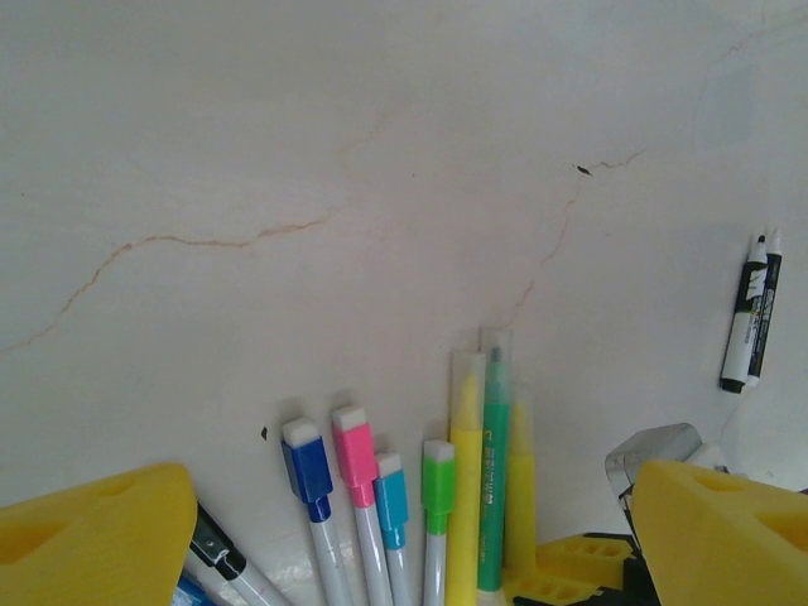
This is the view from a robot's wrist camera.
[request] If the thin crack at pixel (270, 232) gets towed away from the middle of the image, which side goes first, left or right?
[reply] left
[request] If a right-to-left scan line sweeps across the photo, does it pass the gripper before or after the thin crack?
[reply] before
